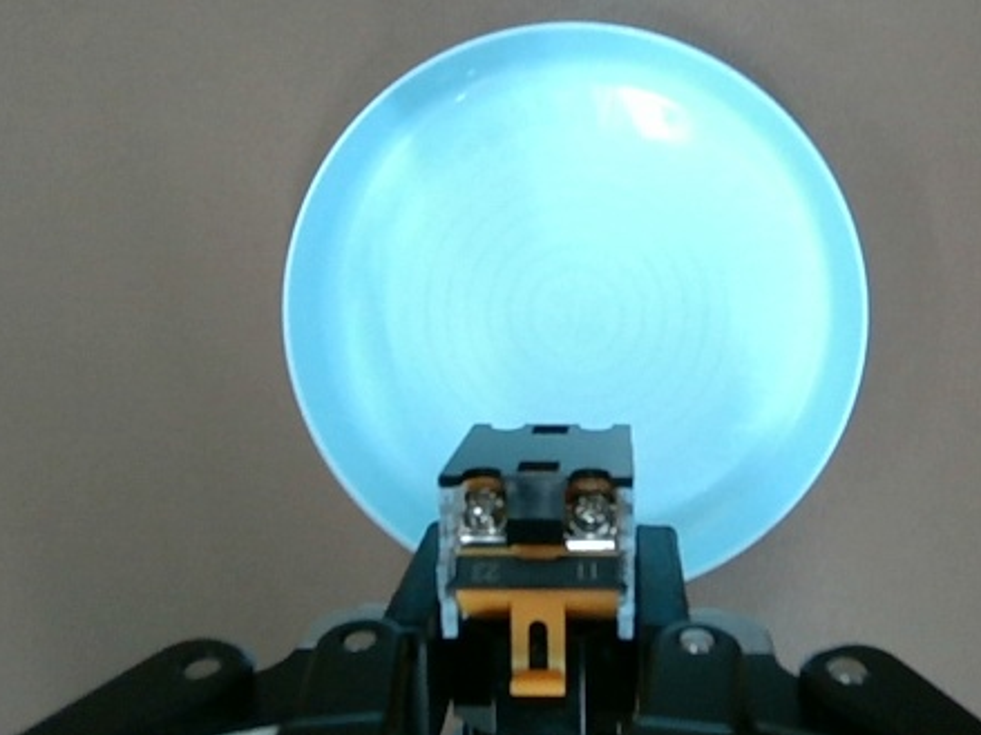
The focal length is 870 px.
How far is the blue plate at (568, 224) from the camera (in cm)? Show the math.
Actual size: about 18.4 cm
Edge pixels: (289, 262), (864, 322)
Size in pixels = sqrt((864 - 289)^2 + (322 - 262)^2) = 578 px
Depth = focal length * actual size / size in pixels = 870 * 18.4 / 578 = 27.7 cm
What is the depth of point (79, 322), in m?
0.298
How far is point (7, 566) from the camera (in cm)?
30.9
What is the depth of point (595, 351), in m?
0.291
